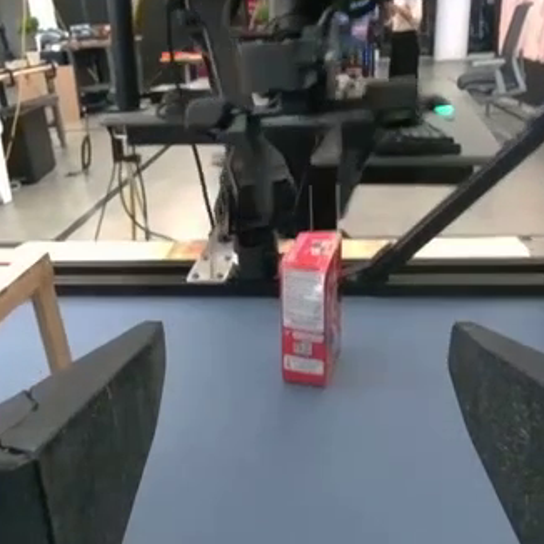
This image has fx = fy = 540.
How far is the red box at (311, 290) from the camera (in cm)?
48.7
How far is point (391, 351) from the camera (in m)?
0.54
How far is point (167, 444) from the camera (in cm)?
43.6
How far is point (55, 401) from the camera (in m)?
0.07
